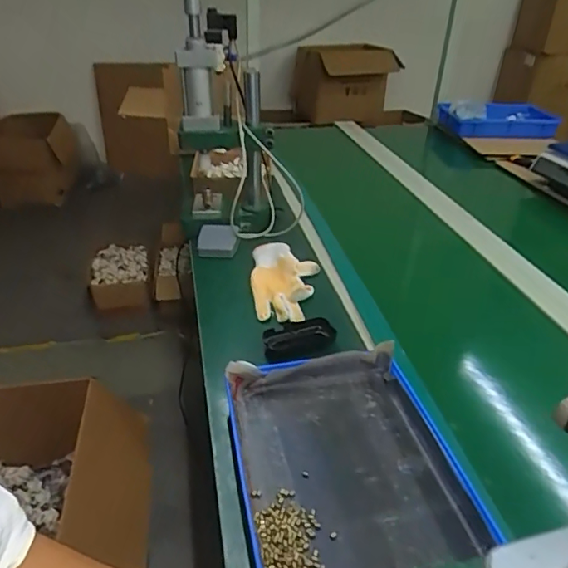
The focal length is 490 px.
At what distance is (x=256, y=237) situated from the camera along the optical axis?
103.8 cm

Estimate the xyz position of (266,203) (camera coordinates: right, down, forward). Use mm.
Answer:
(-39, -184, 1110)

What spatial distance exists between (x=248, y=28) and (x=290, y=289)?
1.227m

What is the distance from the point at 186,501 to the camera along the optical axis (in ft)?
4.691

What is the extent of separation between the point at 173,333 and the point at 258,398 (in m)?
1.358

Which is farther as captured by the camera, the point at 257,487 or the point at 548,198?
the point at 548,198

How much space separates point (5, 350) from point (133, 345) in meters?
0.467

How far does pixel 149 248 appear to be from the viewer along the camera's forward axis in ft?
7.688

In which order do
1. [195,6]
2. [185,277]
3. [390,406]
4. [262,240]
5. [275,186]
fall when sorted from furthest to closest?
[185,277]
[275,186]
[262,240]
[195,6]
[390,406]

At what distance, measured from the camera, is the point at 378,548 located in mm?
486

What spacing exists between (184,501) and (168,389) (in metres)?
0.361

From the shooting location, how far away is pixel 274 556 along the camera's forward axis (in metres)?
0.470

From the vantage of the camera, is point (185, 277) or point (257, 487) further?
point (185, 277)

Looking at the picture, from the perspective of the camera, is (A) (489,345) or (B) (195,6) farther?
(A) (489,345)

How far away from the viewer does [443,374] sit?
1.952 meters

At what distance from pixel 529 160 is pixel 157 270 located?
1.441 m

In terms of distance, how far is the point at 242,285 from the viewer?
0.926m

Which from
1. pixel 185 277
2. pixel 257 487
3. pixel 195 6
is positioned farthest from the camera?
pixel 185 277

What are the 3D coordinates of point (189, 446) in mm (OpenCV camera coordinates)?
(-284, 488, 1472)

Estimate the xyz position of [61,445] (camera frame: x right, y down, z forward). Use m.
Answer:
(-0.613, 0.446, 1.350)

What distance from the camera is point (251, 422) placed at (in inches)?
24.42

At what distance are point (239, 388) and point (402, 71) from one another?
2.247 metres

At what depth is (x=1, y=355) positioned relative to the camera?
184.2cm
